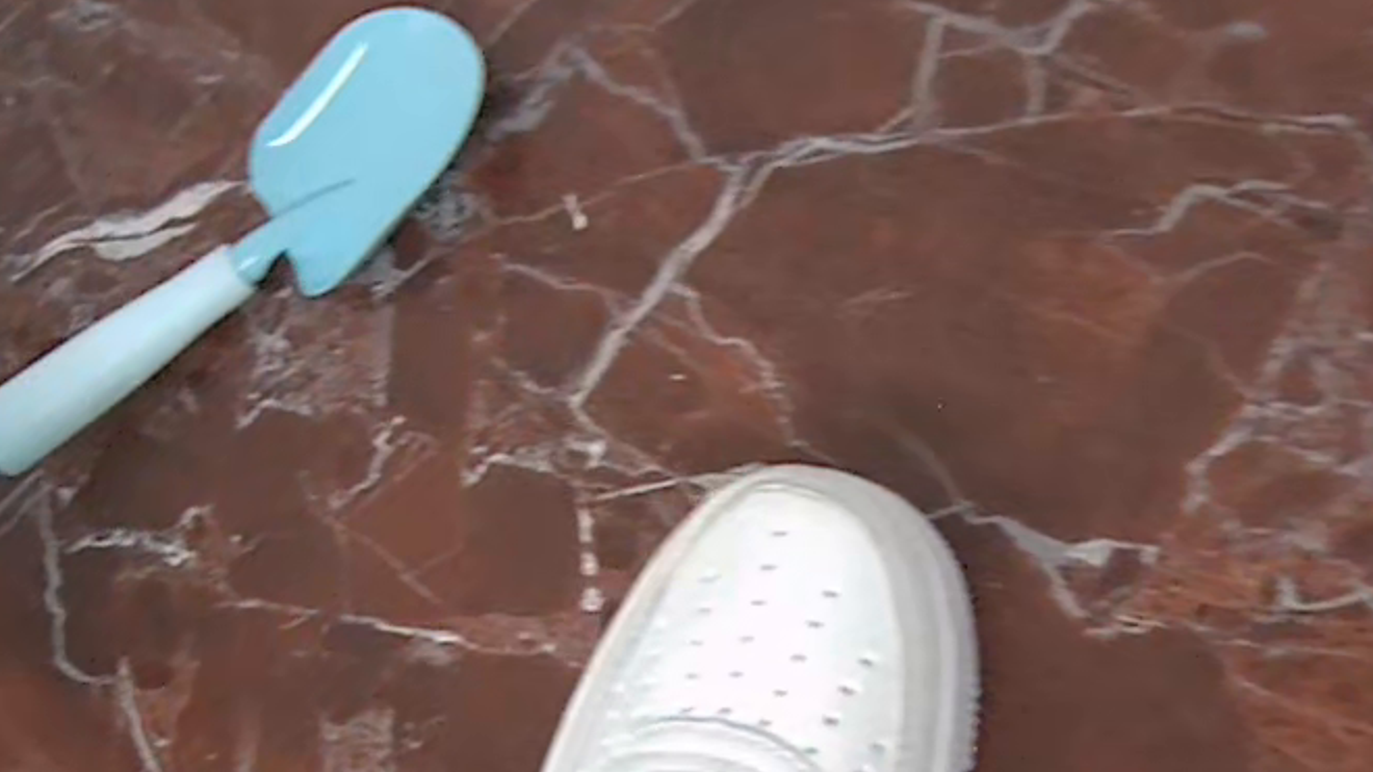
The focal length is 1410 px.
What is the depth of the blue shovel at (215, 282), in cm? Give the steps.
True size ≈ 18.8 cm
Opposite edges: (45, 456), (462, 32)
Size in pixels = √((462 − 45)² + (456 − 32)²) = 595 px
Depth = focal length × true size / size in pixels = 1410 × 18.8 / 595 = 44.6 cm
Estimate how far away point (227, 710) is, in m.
0.429
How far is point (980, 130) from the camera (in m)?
0.372
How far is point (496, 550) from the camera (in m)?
0.404
